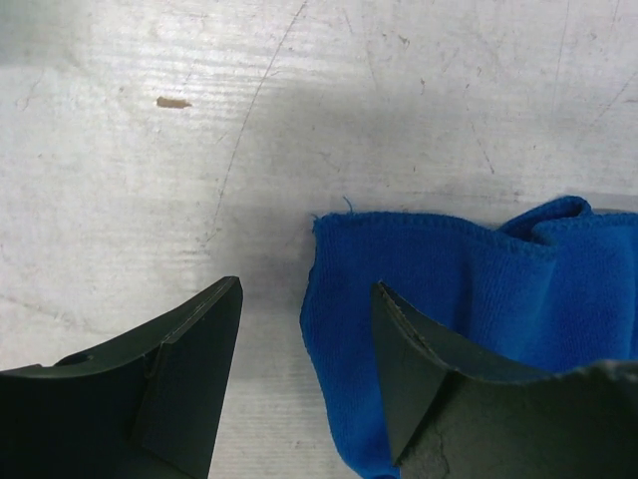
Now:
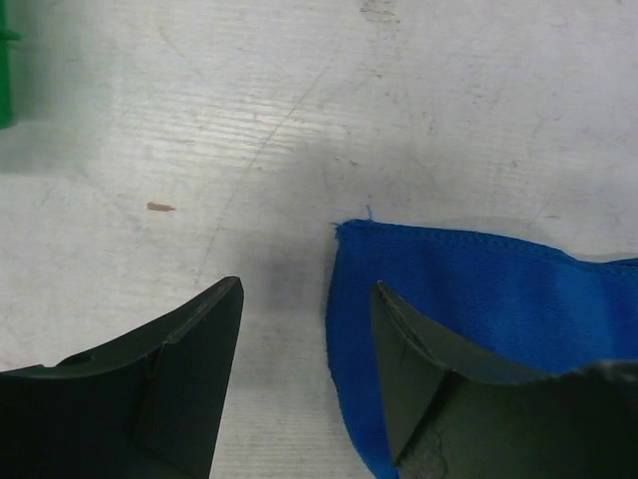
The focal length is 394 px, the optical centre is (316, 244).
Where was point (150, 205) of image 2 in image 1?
[160, 100]
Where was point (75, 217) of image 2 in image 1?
[69, 119]
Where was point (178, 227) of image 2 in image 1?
[196, 127]
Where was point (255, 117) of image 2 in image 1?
out of view
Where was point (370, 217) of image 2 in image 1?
moved
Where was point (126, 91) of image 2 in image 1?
out of view
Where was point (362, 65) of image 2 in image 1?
out of view
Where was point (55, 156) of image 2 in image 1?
[35, 39]
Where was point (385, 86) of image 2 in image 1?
out of view
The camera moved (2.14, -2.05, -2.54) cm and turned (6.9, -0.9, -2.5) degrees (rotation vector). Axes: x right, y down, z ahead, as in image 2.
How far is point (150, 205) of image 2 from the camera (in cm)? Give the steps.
Same point in image 1: (160, 100)
Lens distortion: small
Corrected for the turn = (160, 100) rotated by (-6.9, 0.9, 2.5) degrees = (178, 146)
Parallax in y = 146 - 205 = -59 px
Pixels from centre = 146 - 244 = -98 px
Depth = (focal length * move down - pixels from centre * move ahead) / parallax = (394 * (-2.05) - (-98) * (-2.54)) / (-59) = (-807.7 - 248.92) / (-59) = -1056.62 / (-59) = 17.9 cm
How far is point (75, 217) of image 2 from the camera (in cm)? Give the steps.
Same point in image 1: (69, 119)
Lens distortion: small
Corrected for the turn = (69, 119) rotated by (-6.9, 0.9, 2.5) degrees = (89, 160)
Parallax in y = 160 - 217 = -57 px
Pixels from centre = 160 - 244 = -84 px
Depth = (focal length * move down - pixels from centre * move ahead) / parallax = (394 * (-2.05) - (-84) * (-2.54)) / (-57) = (-807.7 - 213.36) / (-57) = -1021.06 / (-57) = 17.9 cm
